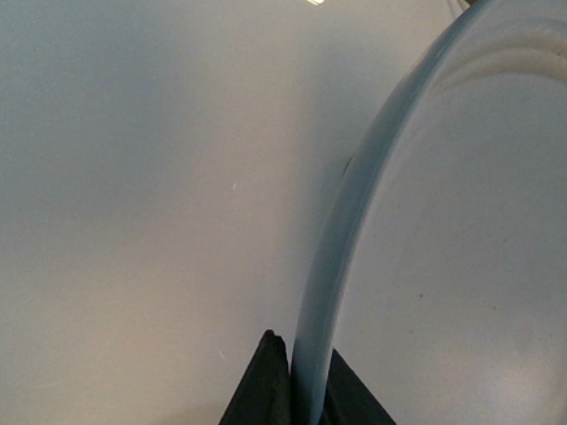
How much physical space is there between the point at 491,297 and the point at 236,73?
0.332m

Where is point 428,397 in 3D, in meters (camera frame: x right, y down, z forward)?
(0.037, 0.047, 0.132)

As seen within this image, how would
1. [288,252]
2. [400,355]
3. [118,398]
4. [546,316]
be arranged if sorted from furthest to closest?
[288,252], [118,398], [546,316], [400,355]

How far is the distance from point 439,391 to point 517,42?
0.301ft

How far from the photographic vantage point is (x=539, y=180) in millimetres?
154

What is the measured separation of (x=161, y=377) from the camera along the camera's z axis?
348mm

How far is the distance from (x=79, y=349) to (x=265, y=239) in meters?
0.170

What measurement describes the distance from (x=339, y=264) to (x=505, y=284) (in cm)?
8.4

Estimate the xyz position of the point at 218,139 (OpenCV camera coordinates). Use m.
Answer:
(-0.051, -0.058, 0.409)

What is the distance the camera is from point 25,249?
30.5 cm

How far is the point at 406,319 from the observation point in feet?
0.415

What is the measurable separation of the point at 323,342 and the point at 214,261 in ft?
1.028

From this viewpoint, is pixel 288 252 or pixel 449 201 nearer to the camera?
pixel 449 201

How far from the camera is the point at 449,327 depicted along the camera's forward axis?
13.5cm

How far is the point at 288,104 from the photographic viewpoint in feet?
1.513

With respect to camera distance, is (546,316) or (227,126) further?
(227,126)

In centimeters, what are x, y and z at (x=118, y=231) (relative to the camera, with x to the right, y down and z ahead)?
(-11.2, 1.3, 34.5)

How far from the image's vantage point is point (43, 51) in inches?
13.02

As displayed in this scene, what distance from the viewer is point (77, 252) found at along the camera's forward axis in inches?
12.80

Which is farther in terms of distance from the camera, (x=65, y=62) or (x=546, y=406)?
(x=65, y=62)

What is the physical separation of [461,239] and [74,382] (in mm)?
267

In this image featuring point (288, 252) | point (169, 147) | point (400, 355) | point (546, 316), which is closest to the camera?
point (400, 355)

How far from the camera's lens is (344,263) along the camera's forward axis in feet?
0.273
